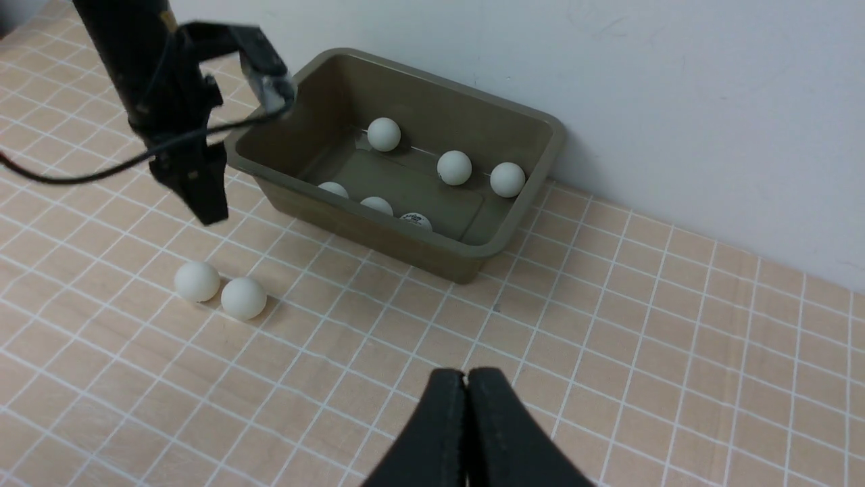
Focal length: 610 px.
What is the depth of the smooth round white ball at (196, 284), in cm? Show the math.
True span: about 3.8 cm
Endpoints: (196, 262), (196, 302)
Span in the image = 302 - 262 = 40 px
Distance = focal length * true span / span in the image = 610 * 3.8 / 40 = 58.0 cm
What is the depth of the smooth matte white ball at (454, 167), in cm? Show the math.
True span: about 3.9 cm
Endpoints: (437, 171), (471, 164)
Span in the image = sqrt((471 - 437)^2 + (171 - 164)^2) = 35 px
Distance = focal length * true span / span in the image = 610 * 3.9 / 35 = 68.0 cm
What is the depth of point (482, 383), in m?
0.106
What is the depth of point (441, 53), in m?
0.692
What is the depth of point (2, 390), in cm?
53.4
